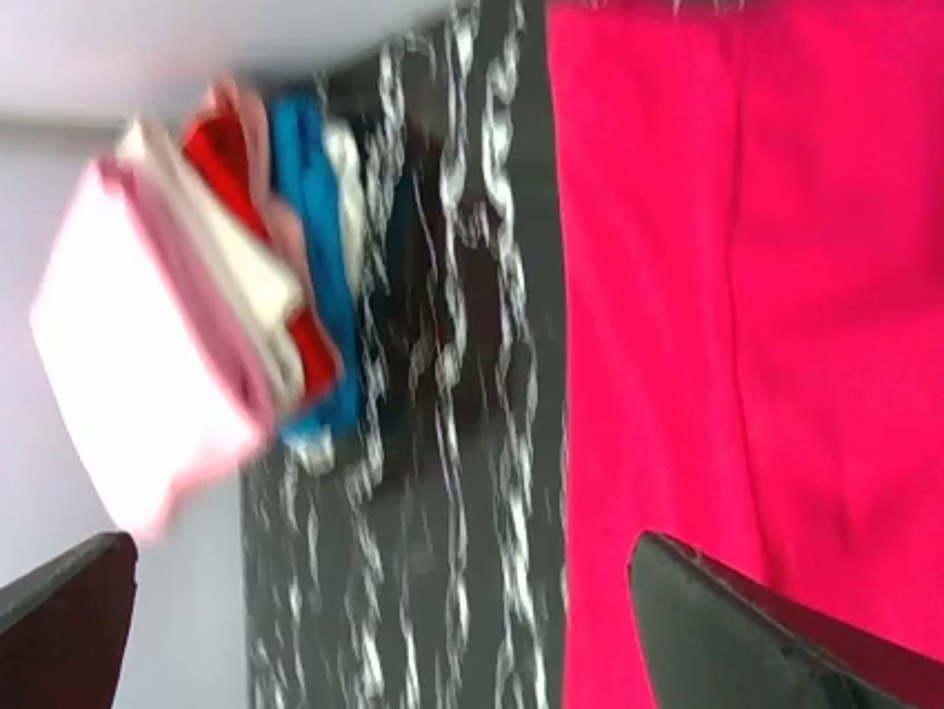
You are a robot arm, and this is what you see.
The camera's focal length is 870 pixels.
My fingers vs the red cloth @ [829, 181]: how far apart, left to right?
Just about 14.8 cm right.
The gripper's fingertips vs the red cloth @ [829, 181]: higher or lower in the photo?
In the photo, the gripper's fingertips appear lower than the red cloth @ [829, 181].
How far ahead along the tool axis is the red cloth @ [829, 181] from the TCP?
Around 16.7 cm to go.
